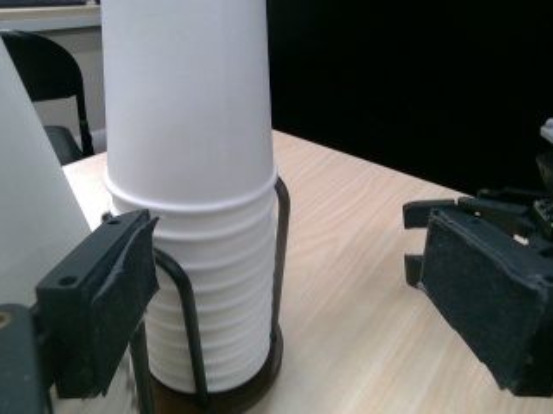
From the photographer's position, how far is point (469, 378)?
0.267 m

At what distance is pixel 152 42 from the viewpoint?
5.34 inches

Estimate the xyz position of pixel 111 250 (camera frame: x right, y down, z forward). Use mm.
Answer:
(-35, 9, 77)

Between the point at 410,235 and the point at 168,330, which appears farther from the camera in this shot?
the point at 410,235

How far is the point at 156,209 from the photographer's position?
16.2 cm

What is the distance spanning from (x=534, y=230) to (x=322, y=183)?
0.851 feet

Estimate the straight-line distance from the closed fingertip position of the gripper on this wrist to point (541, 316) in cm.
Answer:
6.5

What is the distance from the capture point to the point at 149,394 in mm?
174

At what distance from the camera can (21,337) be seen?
2.27 inches

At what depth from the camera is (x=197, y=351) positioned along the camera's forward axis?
0.193 metres

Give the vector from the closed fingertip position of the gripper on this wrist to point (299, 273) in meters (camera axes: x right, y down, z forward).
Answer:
(0.018, 0.053, 0.231)

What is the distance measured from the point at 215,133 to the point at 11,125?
0.249 feet

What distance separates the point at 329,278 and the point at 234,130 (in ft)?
0.713

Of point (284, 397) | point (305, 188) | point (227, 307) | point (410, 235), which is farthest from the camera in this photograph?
point (305, 188)

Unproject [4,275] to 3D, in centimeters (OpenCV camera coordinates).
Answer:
(-7.2, 1.8, 9.4)

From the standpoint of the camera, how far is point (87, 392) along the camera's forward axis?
0.068 m

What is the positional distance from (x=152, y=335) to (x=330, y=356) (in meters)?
0.133

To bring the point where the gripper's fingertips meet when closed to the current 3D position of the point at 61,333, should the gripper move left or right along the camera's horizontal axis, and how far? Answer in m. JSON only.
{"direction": "left", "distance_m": 0.041}

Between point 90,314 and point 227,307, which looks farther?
point 227,307

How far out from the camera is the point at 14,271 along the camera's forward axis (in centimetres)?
9.6

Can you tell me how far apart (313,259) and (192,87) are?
0.817 feet

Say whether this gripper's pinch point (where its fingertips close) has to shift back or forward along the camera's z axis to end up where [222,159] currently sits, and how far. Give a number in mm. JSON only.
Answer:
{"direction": "forward", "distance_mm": 46}

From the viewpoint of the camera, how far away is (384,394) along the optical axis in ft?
0.827

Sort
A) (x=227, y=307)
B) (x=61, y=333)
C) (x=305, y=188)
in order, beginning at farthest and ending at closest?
(x=305, y=188), (x=227, y=307), (x=61, y=333)

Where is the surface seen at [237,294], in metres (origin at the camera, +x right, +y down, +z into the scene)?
(-0.021, 0.046, 0.196)

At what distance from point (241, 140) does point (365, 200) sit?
320mm
